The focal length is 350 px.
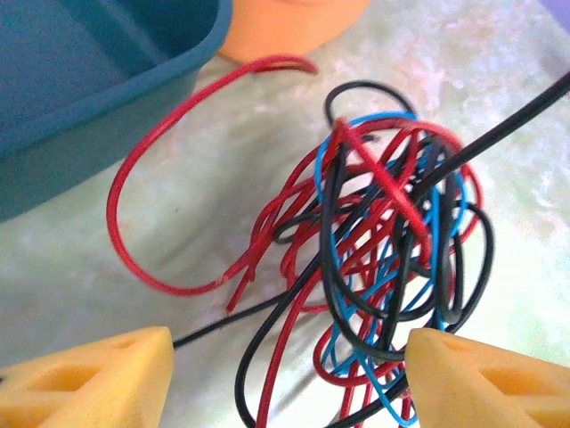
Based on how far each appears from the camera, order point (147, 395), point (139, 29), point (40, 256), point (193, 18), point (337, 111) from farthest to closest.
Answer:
point (337, 111), point (139, 29), point (193, 18), point (40, 256), point (147, 395)

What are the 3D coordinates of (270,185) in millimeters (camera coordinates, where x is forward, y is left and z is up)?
(194, 8, 16)

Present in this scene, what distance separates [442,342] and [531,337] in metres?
0.20

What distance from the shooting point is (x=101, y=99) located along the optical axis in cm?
10.5

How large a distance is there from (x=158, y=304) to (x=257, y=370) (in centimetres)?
5.3

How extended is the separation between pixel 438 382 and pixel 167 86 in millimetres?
124

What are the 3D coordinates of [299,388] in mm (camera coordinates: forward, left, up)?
(160, -7, -80)

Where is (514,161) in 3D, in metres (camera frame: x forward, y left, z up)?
(0.287, -0.190, 0.043)

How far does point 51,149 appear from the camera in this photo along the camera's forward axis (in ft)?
0.36

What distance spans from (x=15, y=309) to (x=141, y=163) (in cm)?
8.0

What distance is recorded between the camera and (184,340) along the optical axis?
14.8 centimetres

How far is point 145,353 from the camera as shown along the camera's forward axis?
7.5 cm

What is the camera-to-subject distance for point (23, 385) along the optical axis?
6.2 cm

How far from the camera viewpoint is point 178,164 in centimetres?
17.9

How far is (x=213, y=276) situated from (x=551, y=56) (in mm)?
450

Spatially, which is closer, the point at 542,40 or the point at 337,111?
the point at 337,111

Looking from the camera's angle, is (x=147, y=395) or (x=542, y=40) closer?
(x=147, y=395)

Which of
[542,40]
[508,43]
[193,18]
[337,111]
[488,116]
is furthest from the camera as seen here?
[542,40]

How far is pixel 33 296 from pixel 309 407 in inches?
4.92

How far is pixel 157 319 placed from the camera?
5.86 inches

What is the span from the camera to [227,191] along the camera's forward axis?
183 mm

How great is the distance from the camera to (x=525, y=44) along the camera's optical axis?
376 mm

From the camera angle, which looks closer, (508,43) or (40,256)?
(40,256)
